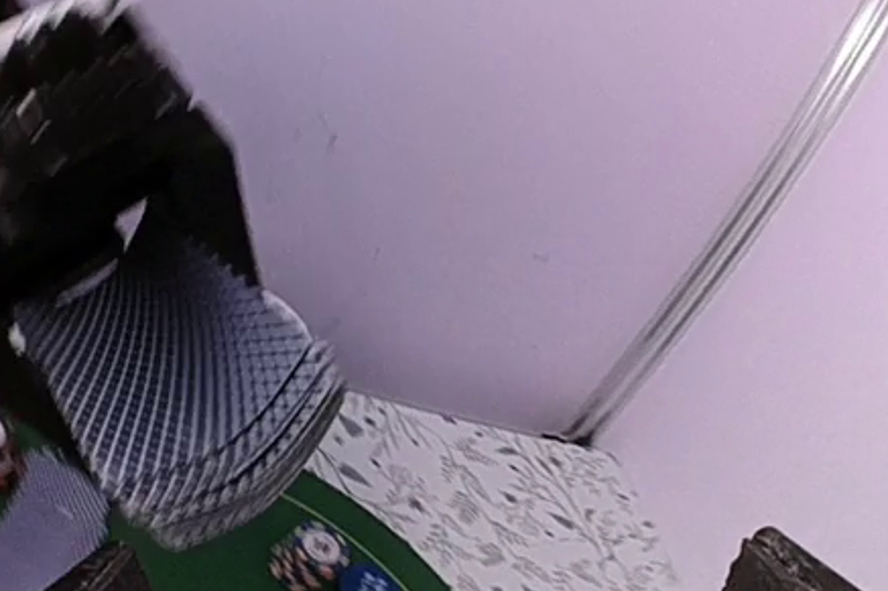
Query: In this photo, is the blue disc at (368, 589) on the right or the left side of the gripper?
A) left
B) right
Result: A) left
Query: Based on this camera view, which vertical direction (down or up) increases the gripper's clearance from the blue disc?
A) down
B) up
Result: B) up
